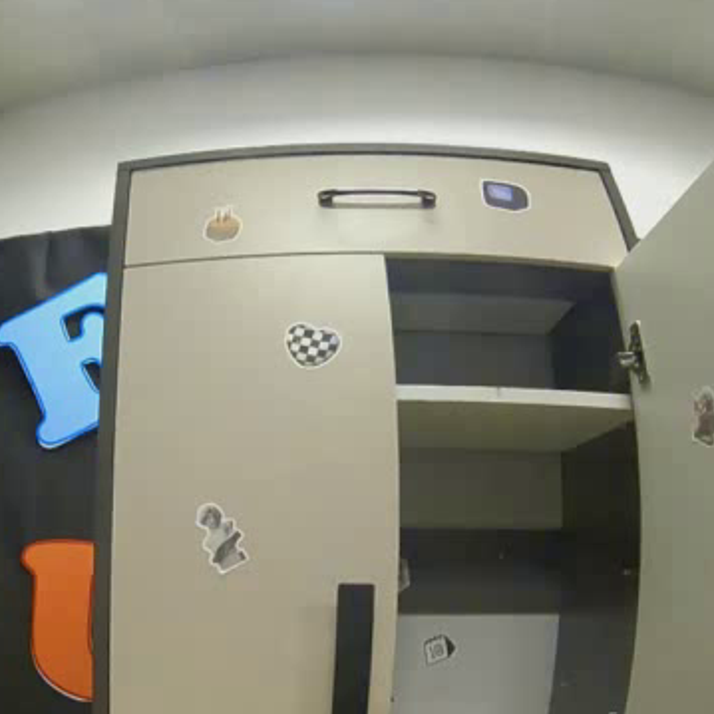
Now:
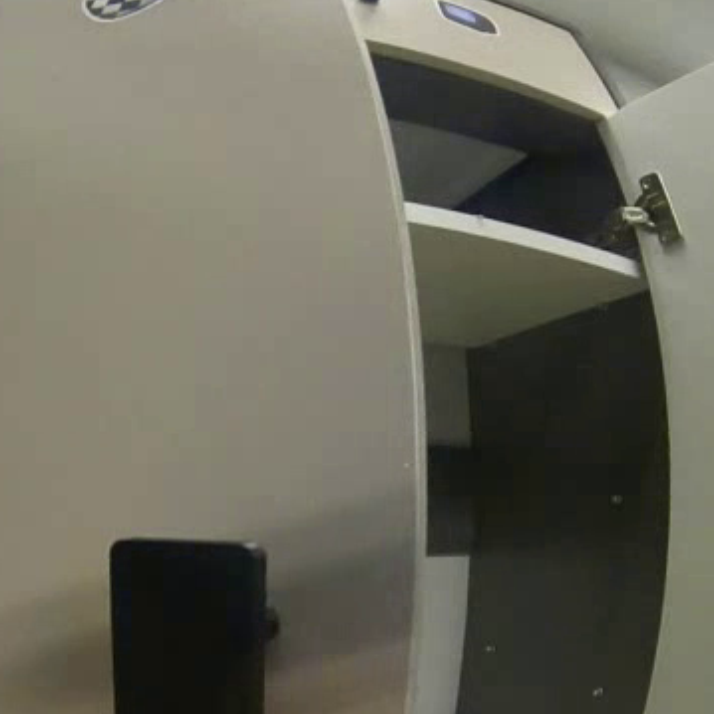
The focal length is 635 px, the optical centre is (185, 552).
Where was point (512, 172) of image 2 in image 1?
[568, 313]
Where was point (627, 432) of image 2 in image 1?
[624, 526]
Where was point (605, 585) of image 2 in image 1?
[612, 631]
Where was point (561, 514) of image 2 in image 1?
[595, 581]
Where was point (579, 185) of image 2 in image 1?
[600, 345]
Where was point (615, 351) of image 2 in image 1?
[620, 468]
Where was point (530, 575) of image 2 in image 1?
[580, 624]
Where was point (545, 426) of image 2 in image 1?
[589, 519]
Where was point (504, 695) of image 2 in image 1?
out of view
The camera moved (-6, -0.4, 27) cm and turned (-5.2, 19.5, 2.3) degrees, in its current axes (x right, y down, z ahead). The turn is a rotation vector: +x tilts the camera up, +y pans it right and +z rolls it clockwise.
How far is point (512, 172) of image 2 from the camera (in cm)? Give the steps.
In image 1: (568, 313)
Lens distortion: too large to triangulate
Estimated depth ≈ 37.0 cm
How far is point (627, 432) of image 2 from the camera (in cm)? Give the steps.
In image 1: (624, 526)
Lens distortion: too large to triangulate
Estimated depth ≈ 32.9 cm
